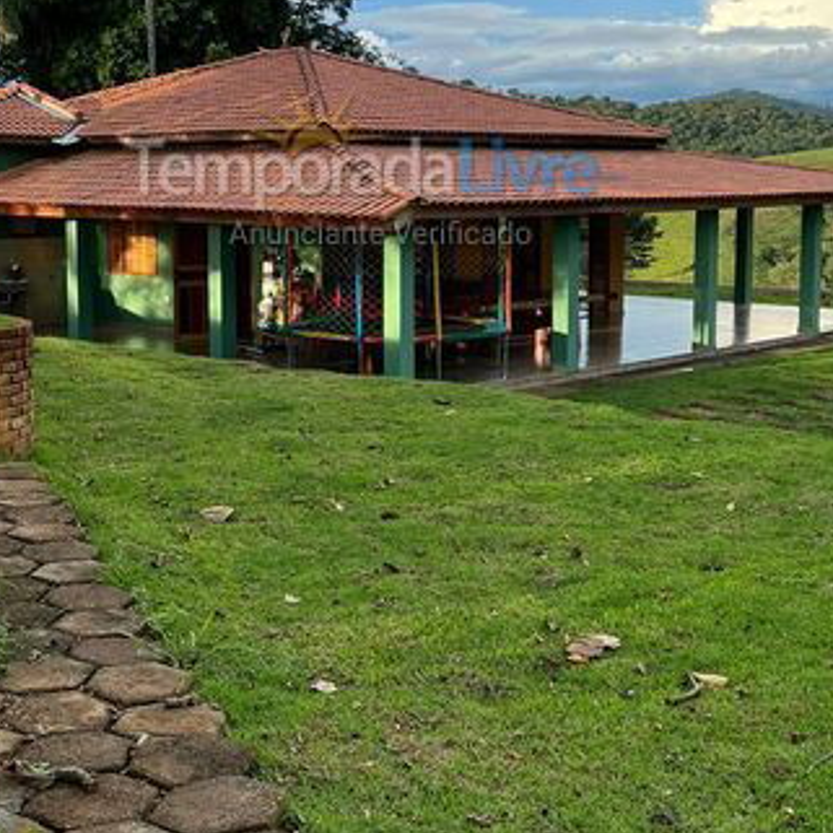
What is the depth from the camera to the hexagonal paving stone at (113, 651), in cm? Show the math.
Opposite edges: (70, 652), (156, 650)
True size across the view ≈ 29.1 cm
Size in the image = √((156 - 70)² + (652 - 650)²) = 86 px
Focal length ≈ 1200 px
Depth = focal length · true size / size in the image = 1200 · 29.1 / 86 = 406.0 cm
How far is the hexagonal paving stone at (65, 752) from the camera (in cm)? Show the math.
Opposite edges: (21, 745), (127, 759)
True size across the view ≈ 29.4 cm
Size in the image = √((127 - 21)² + (759 - 745)²) = 107 px
Depth = focal length · true size / size in the image = 1200 · 29.4 / 107 = 329.7 cm
